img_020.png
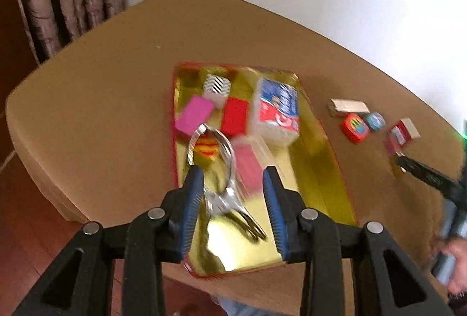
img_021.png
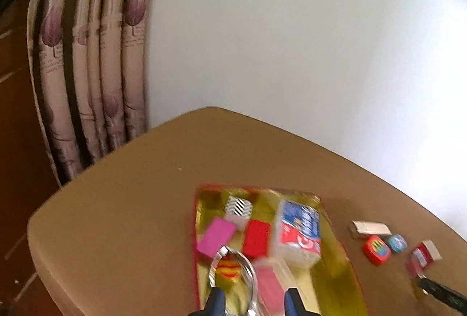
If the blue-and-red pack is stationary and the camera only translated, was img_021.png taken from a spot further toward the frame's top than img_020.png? yes
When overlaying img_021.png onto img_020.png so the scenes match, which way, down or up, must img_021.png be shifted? up
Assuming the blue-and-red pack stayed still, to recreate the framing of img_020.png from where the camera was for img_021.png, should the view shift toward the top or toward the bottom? toward the bottom
